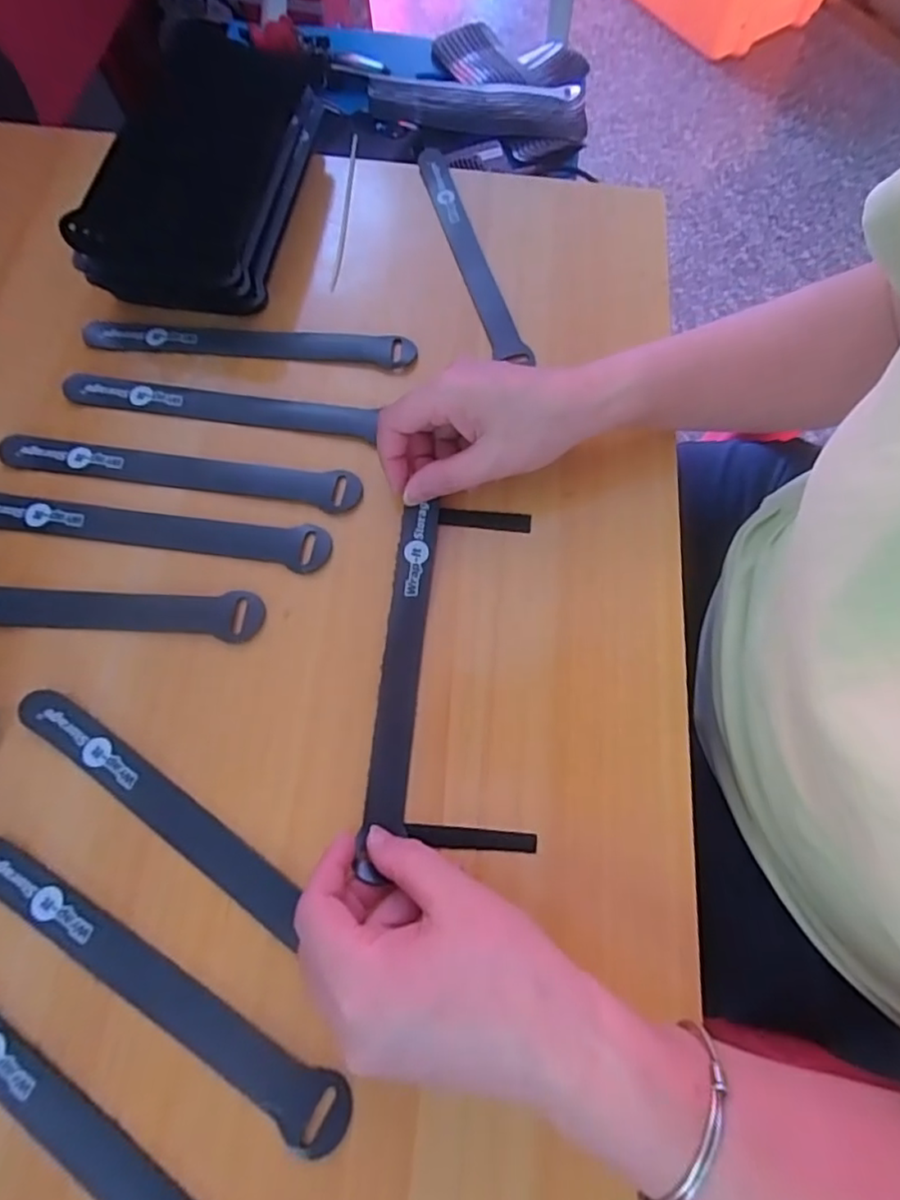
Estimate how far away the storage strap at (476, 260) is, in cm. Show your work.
Opposite edges: (421, 153), (517, 364)
True size ~ 15.7 cm
Size in pixels = sqrt((517 - 421)**2 + (364 - 153)**2) = 232 px
Focal length ~ 620 px
Distance from the camera = focal length * true size / size in pixels = 620 * 15.7 / 232 = 42.0 cm
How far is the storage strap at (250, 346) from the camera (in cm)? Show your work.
Opposite edges: (84, 337), (417, 354)
True size ~ 20.8 cm
Size in pixels = sqrt((417 - 84)**2 + (354 - 337)**2) = 333 px
Distance from the camera = focal length * true size / size in pixels = 620 * 20.8 / 333 = 38.7 cm
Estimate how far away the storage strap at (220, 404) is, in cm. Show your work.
Opposite edges: (62, 384), (378, 426)
True size ~ 19.7 cm
Size in pixels = sqrt((378 - 62)**2 + (426 - 384)**2) = 319 px
Distance from the camera = focal length * true size / size in pixels = 620 * 19.7 / 319 = 38.3 cm
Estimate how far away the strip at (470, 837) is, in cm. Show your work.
Opposite edges: (406, 835), (537, 843)
True size ~ 6.2 cm
Size in pixels = sqrt((537 - 406)**2 + (843 - 835)**2) = 131 px
Distance from the camera = focal length * true size / size in pixels = 620 * 6.2 / 131 = 29.3 cm
